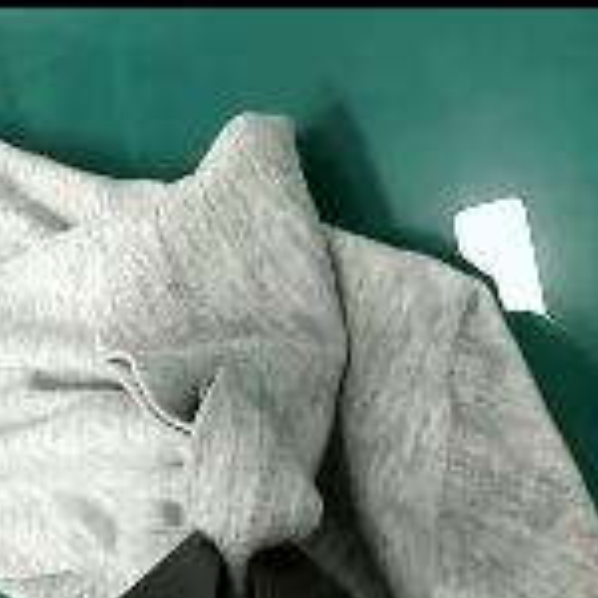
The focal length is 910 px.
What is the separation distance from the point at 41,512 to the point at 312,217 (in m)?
0.125

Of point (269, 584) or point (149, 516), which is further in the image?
point (149, 516)

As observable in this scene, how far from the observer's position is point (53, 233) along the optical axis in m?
0.261

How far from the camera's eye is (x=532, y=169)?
0.196 metres

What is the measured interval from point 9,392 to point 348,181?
0.119 meters

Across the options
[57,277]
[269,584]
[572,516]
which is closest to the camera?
[269,584]

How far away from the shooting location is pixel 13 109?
277 mm

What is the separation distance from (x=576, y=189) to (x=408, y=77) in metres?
0.044

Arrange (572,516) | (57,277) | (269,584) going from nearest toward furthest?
(269,584) < (572,516) < (57,277)

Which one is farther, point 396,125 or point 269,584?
point 396,125

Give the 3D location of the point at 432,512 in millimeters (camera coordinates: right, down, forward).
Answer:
(27, 43, 186)

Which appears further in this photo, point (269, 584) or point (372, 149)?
point (372, 149)

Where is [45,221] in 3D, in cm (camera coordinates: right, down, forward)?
(-7.4, -2.3, 26.3)

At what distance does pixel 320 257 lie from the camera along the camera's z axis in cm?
20.1

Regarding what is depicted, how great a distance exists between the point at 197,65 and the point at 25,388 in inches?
4.01

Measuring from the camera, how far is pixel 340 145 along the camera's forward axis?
0.218m

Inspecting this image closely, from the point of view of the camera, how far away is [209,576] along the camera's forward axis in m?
0.132

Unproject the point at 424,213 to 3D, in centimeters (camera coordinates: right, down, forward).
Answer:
(2.7, -1.9, 20.8)

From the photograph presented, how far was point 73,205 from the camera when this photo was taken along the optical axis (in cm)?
25.7

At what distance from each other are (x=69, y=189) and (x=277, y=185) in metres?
0.079

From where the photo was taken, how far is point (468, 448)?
0.192 m

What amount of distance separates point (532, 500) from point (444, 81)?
8.9 cm

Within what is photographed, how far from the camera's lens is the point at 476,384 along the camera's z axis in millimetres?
193
